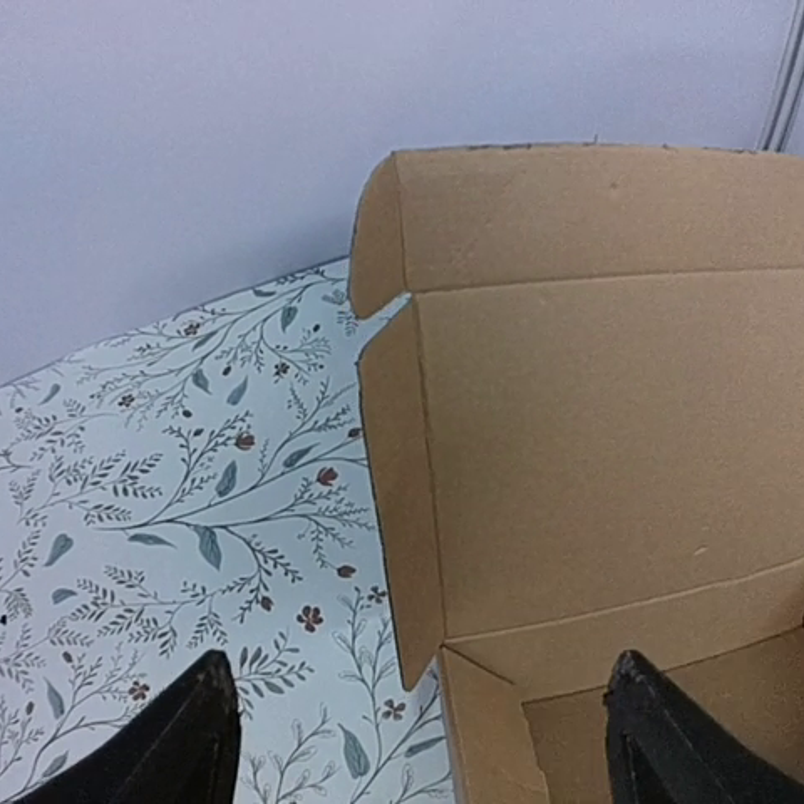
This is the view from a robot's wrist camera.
left/right distance from the fingertips to the box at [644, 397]
(in centimeters) Tell me briefly.
Maybe 10.0 centimetres right.
How far must I push the gripper forward so the fingertips line up with the box? (in centimeters) Tell me briefly.
Around 15.9 centimetres forward.
